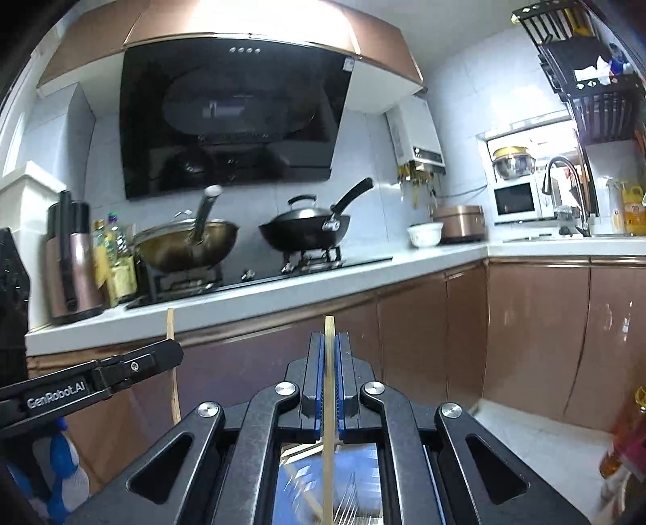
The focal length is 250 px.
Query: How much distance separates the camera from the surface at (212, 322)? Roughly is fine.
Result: The surface at (212, 322) lies at roughly 40 cm from the camera.
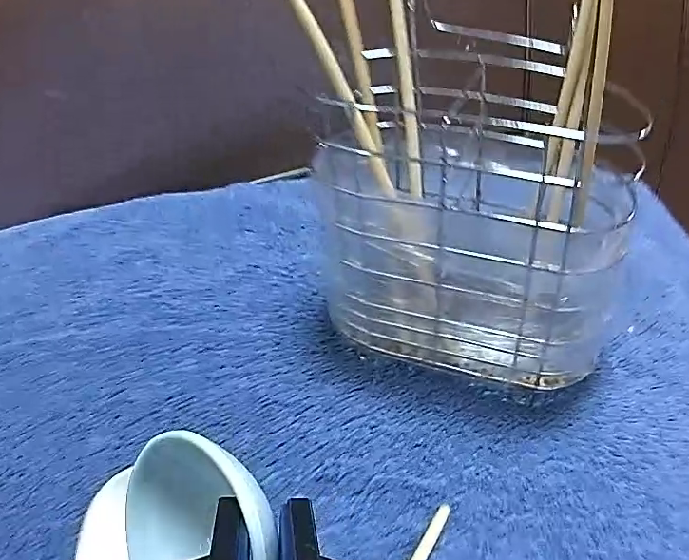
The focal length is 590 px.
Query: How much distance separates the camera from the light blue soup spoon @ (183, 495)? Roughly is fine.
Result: The light blue soup spoon @ (183, 495) lies at roughly 13 cm from the camera.
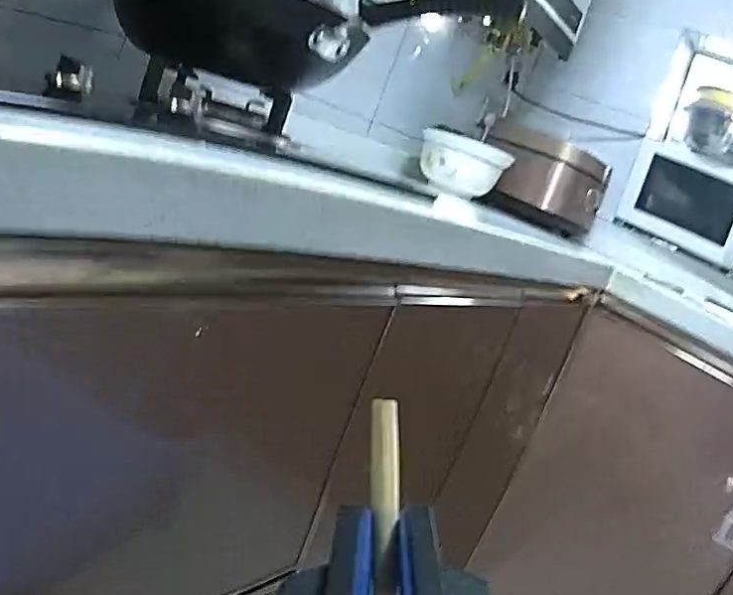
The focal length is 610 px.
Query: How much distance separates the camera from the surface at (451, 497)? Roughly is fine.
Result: The surface at (451, 497) lies at roughly 86 cm from the camera.
